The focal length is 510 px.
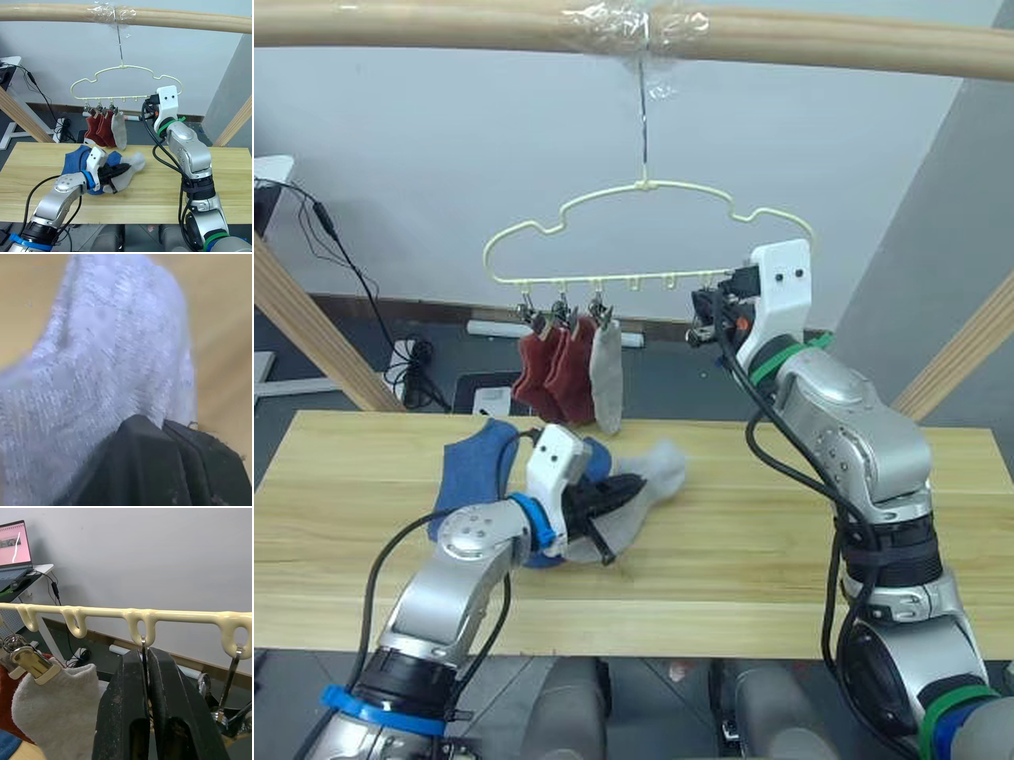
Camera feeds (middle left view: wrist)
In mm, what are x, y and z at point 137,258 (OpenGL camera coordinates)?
(3, 29, -125)

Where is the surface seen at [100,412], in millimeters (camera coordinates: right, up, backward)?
(-4, -6, -88)

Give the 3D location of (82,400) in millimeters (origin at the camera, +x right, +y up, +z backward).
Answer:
(-7, -3, -85)

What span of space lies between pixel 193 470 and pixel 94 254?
0.206ft

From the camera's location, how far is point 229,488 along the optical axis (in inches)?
2.76

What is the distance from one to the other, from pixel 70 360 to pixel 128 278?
3.8cm

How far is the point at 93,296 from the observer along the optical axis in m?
0.107

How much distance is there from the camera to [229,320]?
0.283m

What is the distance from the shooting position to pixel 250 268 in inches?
12.55

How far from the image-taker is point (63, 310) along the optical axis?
10.2 centimetres

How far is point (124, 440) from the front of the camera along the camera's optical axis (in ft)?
0.243

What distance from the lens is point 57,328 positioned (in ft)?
0.318

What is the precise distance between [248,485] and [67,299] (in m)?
0.054

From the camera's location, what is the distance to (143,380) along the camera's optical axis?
0.100 meters

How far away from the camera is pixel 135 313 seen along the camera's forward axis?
0.362 feet

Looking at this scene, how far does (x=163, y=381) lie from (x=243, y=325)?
191 millimetres
